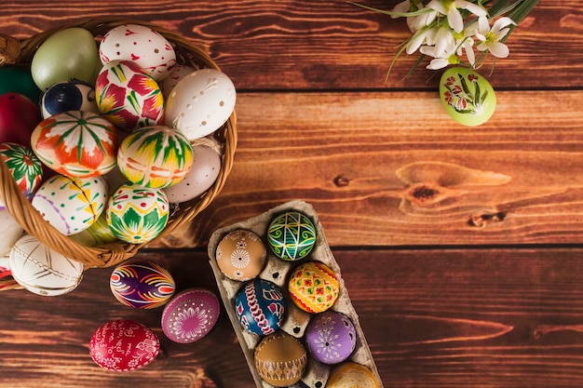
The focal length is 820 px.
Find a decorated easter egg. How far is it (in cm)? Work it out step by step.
Location: (76, 143)
Edges: (31, 137), (116, 149)
Apparent size = √((116 - 31)² + (149 - 137)²) = 86 px
Physical size ≈ 5.9 cm
Distance = focal length · physical size / apparent size = 820 · 5.9 / 86 = 56.3 cm
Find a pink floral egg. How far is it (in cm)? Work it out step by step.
Location: (128, 96)
Edges: (101, 69), (157, 124)
Apparent size = √((157 - 101)² + (124 - 69)²) = 78 px
Physical size ≈ 5.6 cm
Distance = focal length · physical size / apparent size = 820 · 5.6 / 78 = 58.9 cm
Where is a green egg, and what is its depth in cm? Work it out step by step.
Location: (64, 58)
Edges: (33, 77), (94, 40)
Apparent size = √((94 - 33)² + (77 - 40)²) = 71 px
Physical size ≈ 5.4 cm
Distance = focal length · physical size / apparent size = 820 · 5.4 / 71 = 62.4 cm
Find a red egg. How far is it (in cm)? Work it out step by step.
Location: (124, 345)
Edges: (89, 347), (159, 344)
Apparent size = √((159 - 89)² + (347 - 344)²) = 70 px
Physical size ≈ 5.9 cm
Distance = focal length · physical size / apparent size = 820 · 5.9 / 70 = 69.1 cm
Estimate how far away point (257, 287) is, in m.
0.678
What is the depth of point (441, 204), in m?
0.764
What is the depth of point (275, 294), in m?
0.677
